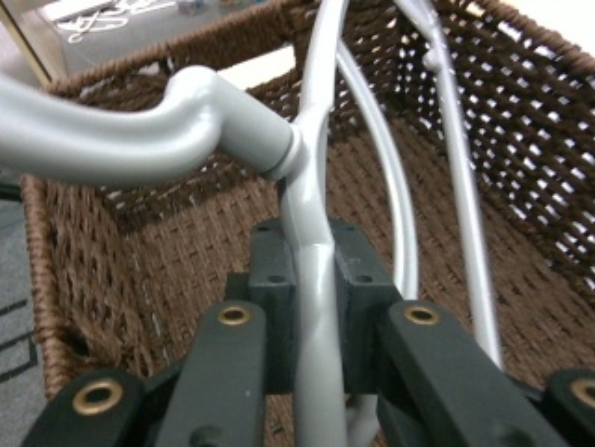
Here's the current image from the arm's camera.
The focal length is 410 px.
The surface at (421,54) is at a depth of 28.8 centimeters.
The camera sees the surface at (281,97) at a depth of 29.4 centimeters.
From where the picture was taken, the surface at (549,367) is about 22.8 centimeters away.
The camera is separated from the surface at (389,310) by 7.7 centimeters.
